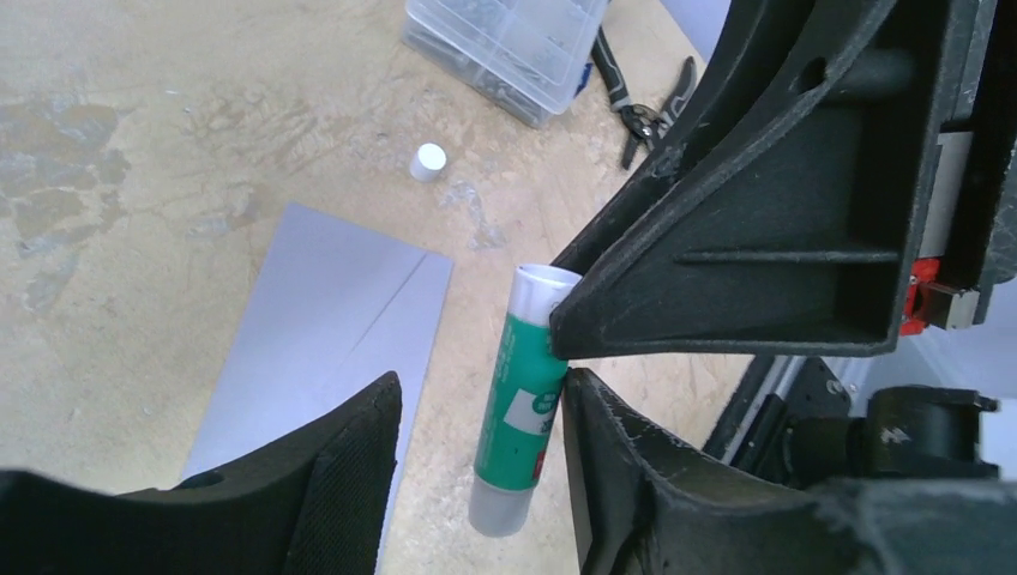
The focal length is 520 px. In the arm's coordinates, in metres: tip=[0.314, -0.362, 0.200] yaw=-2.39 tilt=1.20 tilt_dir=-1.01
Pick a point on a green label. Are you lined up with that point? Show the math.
Green label: pixel (528, 368)
Where the gripper would land if lowered vertically: (488, 376)
Error right in the picture ≈ 0.001 m
Error up in the picture ≈ -0.001 m
Picture right, in the arm's axes = (cos(yaw), sin(yaw)) = (cos(-2.39), sin(-2.39)) = (-0.731, -0.683)
Picture up, in the arm's axes = (-sin(yaw), cos(yaw)) = (0.683, -0.731)
Move = error right · picture right + error up · picture up = 0.001 · (-0.731, -0.683) + (-0.001) · (0.683, -0.731) = (-0.001, 0.000) m
Goal = tip + move = (0.314, -0.362) + (-0.001, 0.000) = (0.313, -0.362) m
Distance to move = √((-0.001)² + 0.000²) = 0.001 m
Lined up (within 0.02 m)? 0.001 < 0.02, so yes
